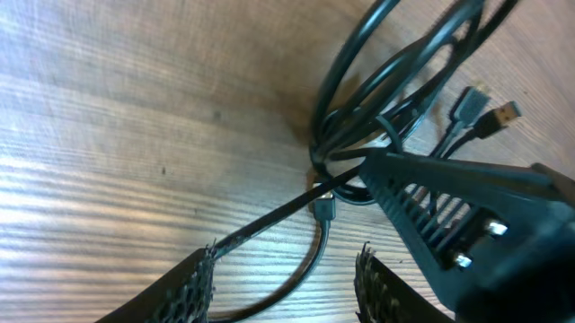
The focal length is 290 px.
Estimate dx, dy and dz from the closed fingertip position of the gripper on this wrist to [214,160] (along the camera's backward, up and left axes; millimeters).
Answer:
(-59, 35, 38)

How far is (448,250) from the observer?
131mm

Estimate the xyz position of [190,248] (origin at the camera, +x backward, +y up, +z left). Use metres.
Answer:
(-0.170, -0.050, 0.057)

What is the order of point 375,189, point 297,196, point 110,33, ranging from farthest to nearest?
point 297,196 > point 375,189 > point 110,33

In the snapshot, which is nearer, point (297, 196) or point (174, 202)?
point (174, 202)

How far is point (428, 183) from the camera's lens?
0.443 ft

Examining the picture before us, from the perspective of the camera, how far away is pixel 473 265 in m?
0.122

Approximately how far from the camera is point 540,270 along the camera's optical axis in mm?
109

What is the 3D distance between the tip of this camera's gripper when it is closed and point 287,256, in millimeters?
118

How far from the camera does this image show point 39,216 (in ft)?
0.423

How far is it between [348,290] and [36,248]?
0.224m

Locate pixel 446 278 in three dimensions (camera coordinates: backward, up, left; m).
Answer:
(-0.130, -0.052, -0.071)

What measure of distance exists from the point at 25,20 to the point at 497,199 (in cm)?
18.8

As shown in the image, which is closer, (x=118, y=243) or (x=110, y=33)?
(x=110, y=33)

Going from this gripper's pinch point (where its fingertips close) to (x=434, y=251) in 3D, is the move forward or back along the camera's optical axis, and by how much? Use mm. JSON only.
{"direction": "forward", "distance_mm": 39}

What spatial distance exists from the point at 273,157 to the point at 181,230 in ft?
0.217

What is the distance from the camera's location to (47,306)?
0.481 feet

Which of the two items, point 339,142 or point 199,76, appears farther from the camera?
point 339,142

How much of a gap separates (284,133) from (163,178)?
0.068 m

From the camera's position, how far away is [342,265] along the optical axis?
0.792ft

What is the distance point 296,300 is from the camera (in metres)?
0.233

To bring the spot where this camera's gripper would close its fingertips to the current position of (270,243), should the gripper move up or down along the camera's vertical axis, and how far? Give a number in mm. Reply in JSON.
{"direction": "down", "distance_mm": 21}

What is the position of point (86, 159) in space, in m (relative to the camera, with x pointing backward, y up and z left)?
(-0.128, 0.001, 0.089)

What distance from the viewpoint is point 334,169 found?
0.637 feet

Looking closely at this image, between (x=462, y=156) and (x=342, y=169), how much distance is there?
0.429ft

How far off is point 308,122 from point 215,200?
0.229 feet

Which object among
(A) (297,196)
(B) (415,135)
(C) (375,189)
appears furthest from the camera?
(B) (415,135)
